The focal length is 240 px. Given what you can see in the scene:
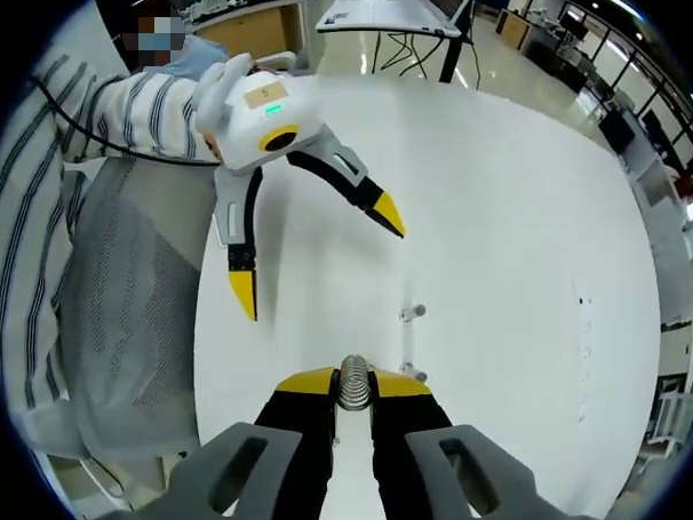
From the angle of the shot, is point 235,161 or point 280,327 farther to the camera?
point 280,327

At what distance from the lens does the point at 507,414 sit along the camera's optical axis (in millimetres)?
216

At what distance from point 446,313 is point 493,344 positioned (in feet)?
0.257

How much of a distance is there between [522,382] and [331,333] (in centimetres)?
26.4

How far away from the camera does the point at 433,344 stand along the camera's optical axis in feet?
0.824

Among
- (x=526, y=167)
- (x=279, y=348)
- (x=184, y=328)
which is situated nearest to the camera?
(x=279, y=348)

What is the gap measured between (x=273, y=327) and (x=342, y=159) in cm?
19.2

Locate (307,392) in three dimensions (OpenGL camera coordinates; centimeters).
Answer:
(-1.5, -5.1, -8.3)

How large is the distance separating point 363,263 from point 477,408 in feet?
0.764

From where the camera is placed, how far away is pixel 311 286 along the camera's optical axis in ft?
0.898

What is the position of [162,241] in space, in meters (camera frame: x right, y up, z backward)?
(-0.248, 0.026, -0.259)

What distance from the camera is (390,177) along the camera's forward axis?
0.319m

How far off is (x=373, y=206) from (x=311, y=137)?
8.1 cm

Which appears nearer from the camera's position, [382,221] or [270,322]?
[382,221]

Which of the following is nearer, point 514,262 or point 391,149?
point 514,262

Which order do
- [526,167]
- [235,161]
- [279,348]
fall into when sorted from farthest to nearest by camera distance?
[526,167] → [279,348] → [235,161]

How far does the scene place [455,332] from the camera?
25.5 centimetres

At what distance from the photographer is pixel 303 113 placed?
0.412ft

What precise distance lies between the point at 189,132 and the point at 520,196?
463mm

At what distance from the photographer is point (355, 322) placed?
26.1 centimetres

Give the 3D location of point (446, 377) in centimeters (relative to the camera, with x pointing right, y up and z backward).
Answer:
(11.5, -13.5, -23.8)

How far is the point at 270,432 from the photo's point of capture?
0.055 m

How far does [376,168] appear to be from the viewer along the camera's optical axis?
1.063ft
